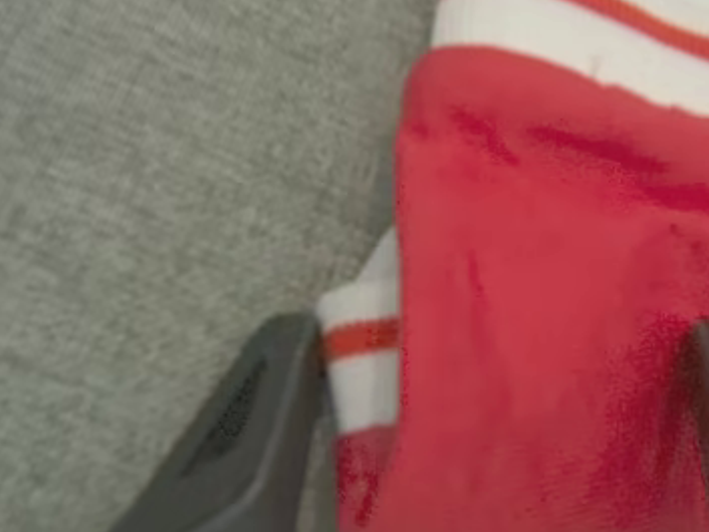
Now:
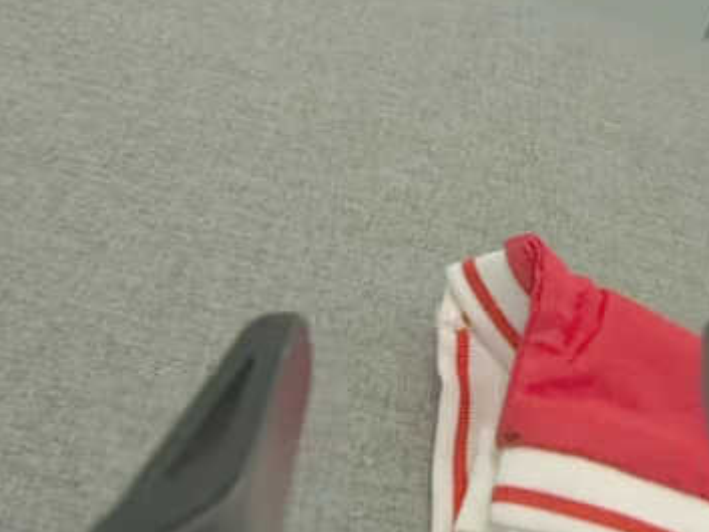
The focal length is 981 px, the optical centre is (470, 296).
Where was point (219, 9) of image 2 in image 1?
out of view
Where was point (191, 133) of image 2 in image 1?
out of view
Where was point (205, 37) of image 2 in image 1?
out of view
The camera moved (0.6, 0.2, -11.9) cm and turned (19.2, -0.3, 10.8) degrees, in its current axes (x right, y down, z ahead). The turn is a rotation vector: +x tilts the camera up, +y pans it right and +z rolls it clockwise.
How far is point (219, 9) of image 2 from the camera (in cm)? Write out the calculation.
In image 1: out of view, so can't triangulate
Estimated depth ≈ 32.8 cm
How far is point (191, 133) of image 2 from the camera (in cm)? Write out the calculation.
In image 1: out of view, so can't triangulate
Estimated depth ≈ 27.2 cm
